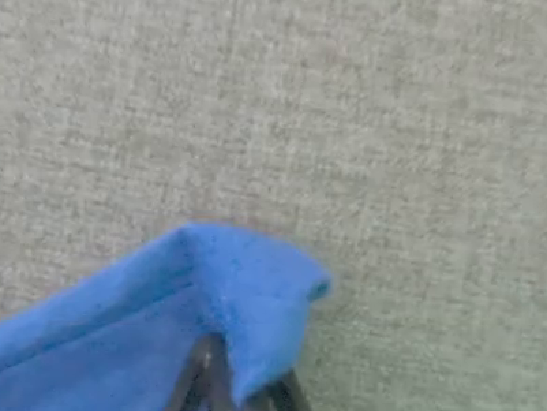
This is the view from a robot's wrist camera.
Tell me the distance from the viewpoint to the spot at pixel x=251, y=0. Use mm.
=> 114 mm.
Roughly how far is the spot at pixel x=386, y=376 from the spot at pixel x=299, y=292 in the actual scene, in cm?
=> 2 cm.
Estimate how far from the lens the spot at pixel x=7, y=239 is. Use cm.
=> 10 cm.
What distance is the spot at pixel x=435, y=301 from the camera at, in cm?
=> 11 cm.
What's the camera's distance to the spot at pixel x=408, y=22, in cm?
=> 12 cm.
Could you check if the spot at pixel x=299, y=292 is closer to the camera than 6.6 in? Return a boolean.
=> True
